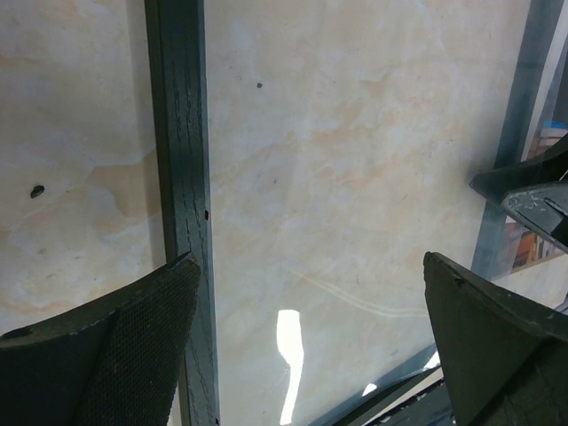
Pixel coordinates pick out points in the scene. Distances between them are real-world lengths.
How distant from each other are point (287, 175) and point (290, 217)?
26 mm

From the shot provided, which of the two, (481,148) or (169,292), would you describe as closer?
(169,292)

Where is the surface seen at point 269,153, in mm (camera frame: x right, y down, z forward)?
(-7, -31, 202)

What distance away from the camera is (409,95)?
25.2 centimetres

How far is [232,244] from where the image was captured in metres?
0.207

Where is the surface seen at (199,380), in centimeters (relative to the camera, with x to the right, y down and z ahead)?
(-4.7, 9.3, 21.5)

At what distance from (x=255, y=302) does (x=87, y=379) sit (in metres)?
0.154

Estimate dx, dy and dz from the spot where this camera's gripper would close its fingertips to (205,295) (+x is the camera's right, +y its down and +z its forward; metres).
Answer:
(-0.052, 0.023, 0.054)

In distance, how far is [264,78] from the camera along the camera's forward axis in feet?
0.614

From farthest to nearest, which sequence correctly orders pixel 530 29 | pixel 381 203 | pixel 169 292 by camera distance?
pixel 530 29, pixel 381 203, pixel 169 292

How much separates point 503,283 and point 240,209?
0.408 m

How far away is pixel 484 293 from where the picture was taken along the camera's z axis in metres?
0.096

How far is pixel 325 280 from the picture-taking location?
26.0 centimetres

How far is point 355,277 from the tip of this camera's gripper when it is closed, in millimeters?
140

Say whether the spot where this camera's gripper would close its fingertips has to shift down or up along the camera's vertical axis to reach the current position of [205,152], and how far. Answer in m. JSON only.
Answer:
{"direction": "up", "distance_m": 0.047}

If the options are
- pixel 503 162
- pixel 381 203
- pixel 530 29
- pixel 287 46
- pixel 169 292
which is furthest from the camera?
pixel 503 162

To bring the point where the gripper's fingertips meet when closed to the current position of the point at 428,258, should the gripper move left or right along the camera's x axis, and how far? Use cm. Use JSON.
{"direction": "right", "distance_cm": 4.3}

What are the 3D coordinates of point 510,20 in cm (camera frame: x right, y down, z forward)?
(18.3, -15.5, 29.4)

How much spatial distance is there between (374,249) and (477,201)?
0.145 m

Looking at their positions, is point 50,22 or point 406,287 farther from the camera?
point 406,287

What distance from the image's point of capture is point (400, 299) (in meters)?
0.328

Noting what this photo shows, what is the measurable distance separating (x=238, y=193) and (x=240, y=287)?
0.184 feet

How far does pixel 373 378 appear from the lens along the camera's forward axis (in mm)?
342

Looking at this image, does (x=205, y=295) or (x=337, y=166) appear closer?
(x=205, y=295)

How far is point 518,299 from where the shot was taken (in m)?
0.092

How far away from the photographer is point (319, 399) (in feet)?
0.990

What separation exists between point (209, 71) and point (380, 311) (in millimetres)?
233
